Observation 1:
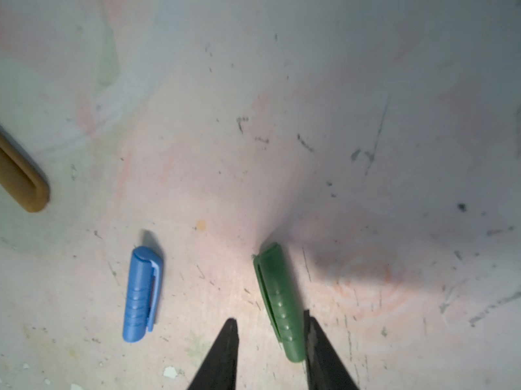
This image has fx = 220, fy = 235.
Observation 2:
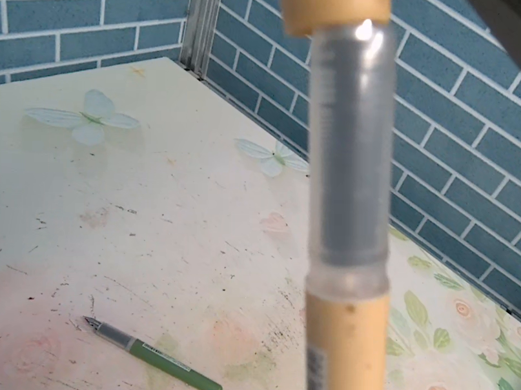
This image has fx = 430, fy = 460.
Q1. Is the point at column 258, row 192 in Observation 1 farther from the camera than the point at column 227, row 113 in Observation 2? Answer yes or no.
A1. No

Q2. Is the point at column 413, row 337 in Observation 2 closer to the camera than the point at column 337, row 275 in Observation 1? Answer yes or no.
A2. No

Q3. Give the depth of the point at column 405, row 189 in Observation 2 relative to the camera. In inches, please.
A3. 26.0

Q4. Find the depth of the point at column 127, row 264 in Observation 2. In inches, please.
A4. 17.2

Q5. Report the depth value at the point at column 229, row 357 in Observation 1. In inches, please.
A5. 2.8

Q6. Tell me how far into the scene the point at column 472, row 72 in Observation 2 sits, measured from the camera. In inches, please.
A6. 21.6

